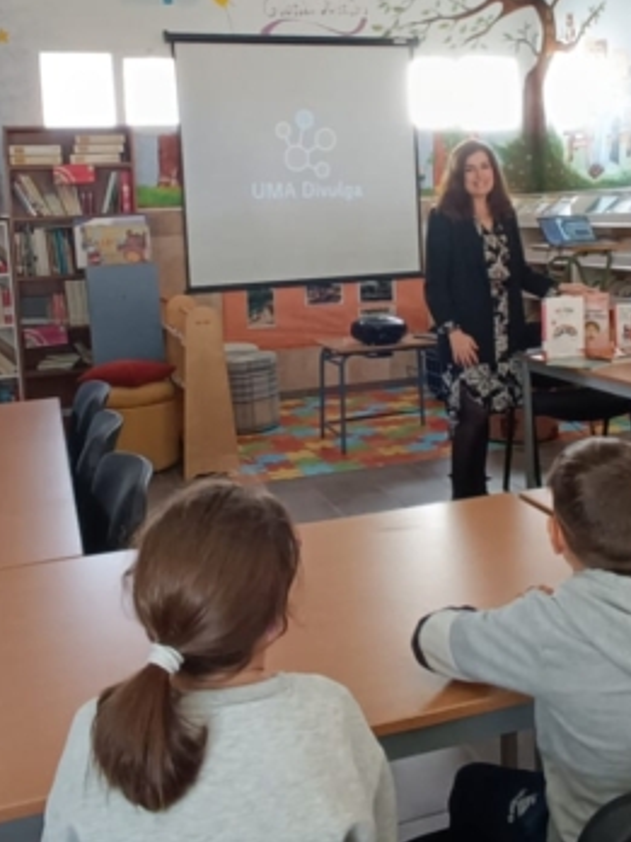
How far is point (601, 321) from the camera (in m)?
3.670
